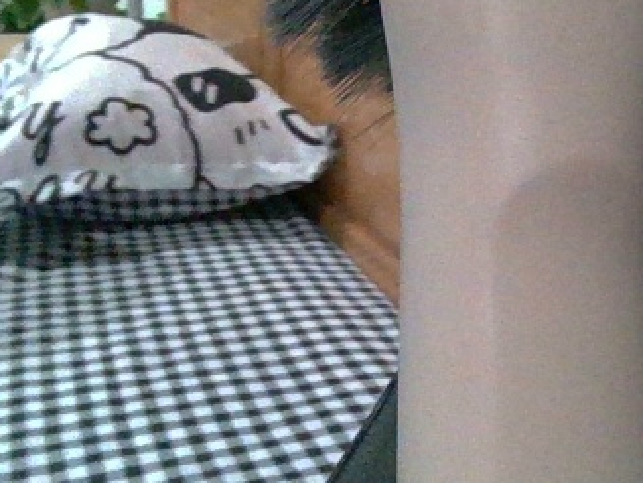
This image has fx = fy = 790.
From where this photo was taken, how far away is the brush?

roughly 6.8cm

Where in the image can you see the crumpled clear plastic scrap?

This image doesn't seem to have a crumpled clear plastic scrap in it.

